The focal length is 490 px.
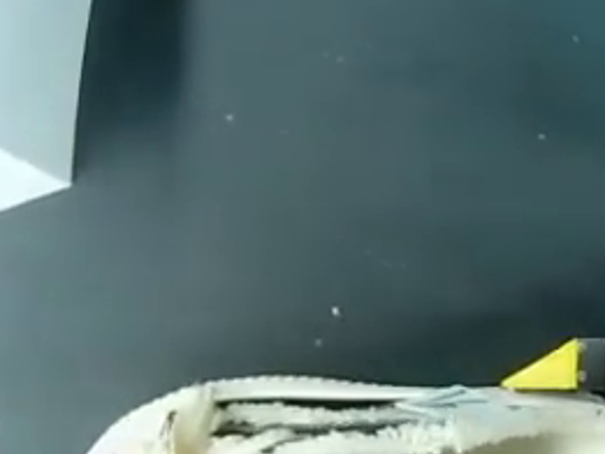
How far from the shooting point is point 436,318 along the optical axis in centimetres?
22.1

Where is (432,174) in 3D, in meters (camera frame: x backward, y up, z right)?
(-0.243, 0.029, 0.065)

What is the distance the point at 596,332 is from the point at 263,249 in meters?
0.172

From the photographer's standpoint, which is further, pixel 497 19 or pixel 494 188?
pixel 497 19

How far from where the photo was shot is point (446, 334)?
21.8 centimetres

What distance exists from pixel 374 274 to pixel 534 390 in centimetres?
9.3

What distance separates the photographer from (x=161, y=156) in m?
0.278

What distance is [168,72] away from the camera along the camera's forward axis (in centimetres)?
29.6

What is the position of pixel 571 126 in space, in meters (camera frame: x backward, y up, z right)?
(-0.236, 0.064, 0.145)

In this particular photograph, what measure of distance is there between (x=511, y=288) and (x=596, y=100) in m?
0.127

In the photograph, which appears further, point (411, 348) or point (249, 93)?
point (249, 93)

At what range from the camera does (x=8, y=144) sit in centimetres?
23.2

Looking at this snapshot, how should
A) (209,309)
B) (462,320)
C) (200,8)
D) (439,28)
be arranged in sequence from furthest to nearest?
1. (200,8)
2. (439,28)
3. (209,309)
4. (462,320)

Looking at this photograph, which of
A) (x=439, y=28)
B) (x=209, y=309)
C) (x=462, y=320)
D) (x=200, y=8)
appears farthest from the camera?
(x=200, y=8)

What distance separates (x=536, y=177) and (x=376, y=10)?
0.442ft

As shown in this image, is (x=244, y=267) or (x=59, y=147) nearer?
(x=244, y=267)

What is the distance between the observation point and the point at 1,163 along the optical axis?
0.779 feet

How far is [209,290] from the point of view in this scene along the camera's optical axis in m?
0.247

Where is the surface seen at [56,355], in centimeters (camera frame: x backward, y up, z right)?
(-25.4, -7.0, -14.4)

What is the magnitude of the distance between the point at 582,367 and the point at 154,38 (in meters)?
0.310

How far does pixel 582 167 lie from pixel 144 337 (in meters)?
0.250

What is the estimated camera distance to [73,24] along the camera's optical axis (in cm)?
31.1

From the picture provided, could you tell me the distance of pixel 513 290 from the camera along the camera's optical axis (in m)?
0.218
